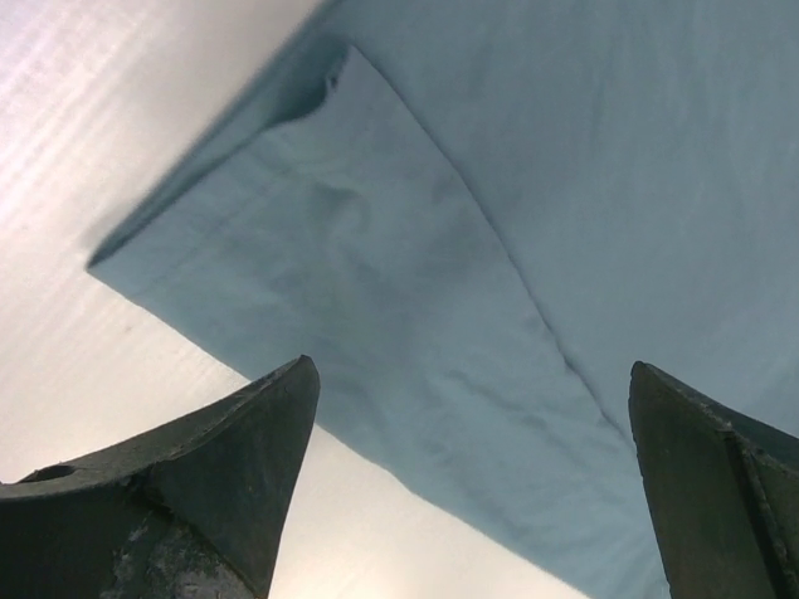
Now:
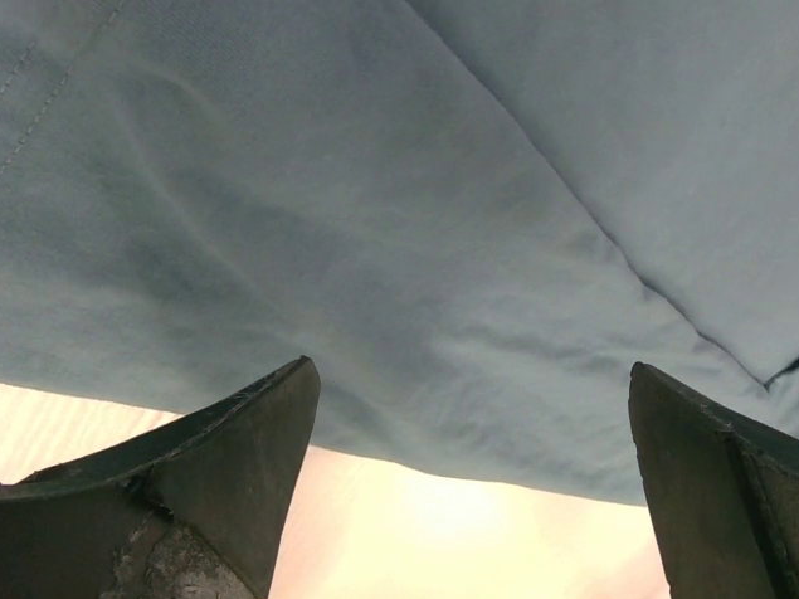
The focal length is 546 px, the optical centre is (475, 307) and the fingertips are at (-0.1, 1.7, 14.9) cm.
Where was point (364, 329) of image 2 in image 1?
[393, 352]
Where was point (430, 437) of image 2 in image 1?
[416, 445]
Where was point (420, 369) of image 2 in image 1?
[420, 391]
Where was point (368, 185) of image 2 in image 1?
[418, 262]
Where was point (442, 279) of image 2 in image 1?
[444, 331]
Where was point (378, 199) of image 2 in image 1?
[422, 272]
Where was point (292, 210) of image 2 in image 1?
[377, 268]
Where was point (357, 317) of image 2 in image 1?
[392, 343]
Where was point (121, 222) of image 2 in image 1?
[289, 258]
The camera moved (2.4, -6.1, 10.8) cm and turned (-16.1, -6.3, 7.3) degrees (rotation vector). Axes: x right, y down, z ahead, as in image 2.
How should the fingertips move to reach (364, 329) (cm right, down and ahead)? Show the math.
Match in image 1: (393, 352)
Lens distortion: small
Without the rotation = (393, 352) rotated by (16.1, 6.3, -7.3) degrees = (450, 204)
Disparity in y = 204 - 329 = -125 px
Pixels from centre = 204 - 307 = -103 px
Depth = (focal length * move down - pixels from centre * move ahead) / disparity = (546 * (-6.1) - (-103) * 10.8) / (-125) = (-3330.6 - (-1112.4)) / (-125) = -2218.2 / (-125) = 17.7 cm
Right of the camera = (x - centre x) * depth / focal length = (364 - 475) * 17.7 / 546 = -3.6 cm
Down from the camera = (y - centre y) * depth / focal length = (329 - 307) * 17.7 / 546 = 0.7 cm
Offset = (right, down, depth) - fingertips = (-3.6, 0.7, 17.7) - (-0.1, 1.7, 14.9) = (-3.5, -1.0, 2.8) cm
Between the fingers? no
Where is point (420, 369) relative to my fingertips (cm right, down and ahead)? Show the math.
Match in image 1: (420, 391)
Lens distortion: small
Without the rotation = (420, 391) rotated by (16.1, 6.3, -7.3) degrees = (482, 239)
Disparity in y = 239 - 369 = -130 px
Pixels from centre = 239 - 307 = -68 px
Depth = (focal length * move down - pixels from centre * move ahead) / disparity = (546 * (-6.1) - (-68) * 10.8) / (-130) = (-3330.6 - (-734.4)) / (-130) = -2596.2 / (-130) = 20.0 cm
Right of the camera = (x - centre x) * depth / focal length = (420 - 475) * 20.0 / 546 = -2.0 cm
Down from the camera = (y - centre y) * depth / focal length = (369 - 307) * 20.0 / 546 = 2.3 cm
Offset = (right, down, depth) - fingertips = (-2.0, 2.3, 20.0) - (-0.1, 1.7, 14.9) = (-1.9, 0.6, 5.1) cm
Between the fingers? no
